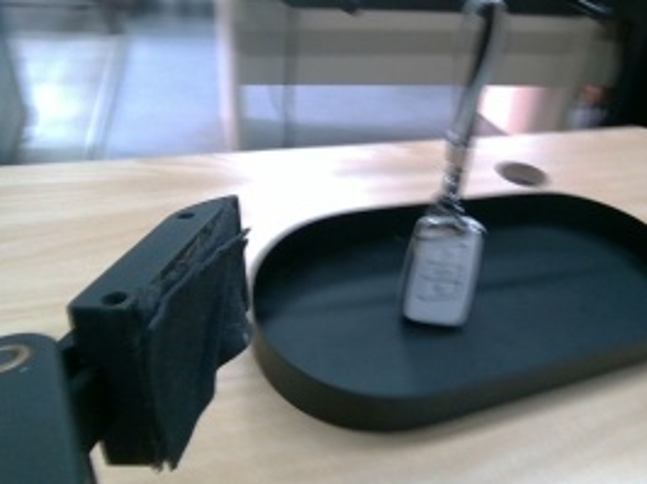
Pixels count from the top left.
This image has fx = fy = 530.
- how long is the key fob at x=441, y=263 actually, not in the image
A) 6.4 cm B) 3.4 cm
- A
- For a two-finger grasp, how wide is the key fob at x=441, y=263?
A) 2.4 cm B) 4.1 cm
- B
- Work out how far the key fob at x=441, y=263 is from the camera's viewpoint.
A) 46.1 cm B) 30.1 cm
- B
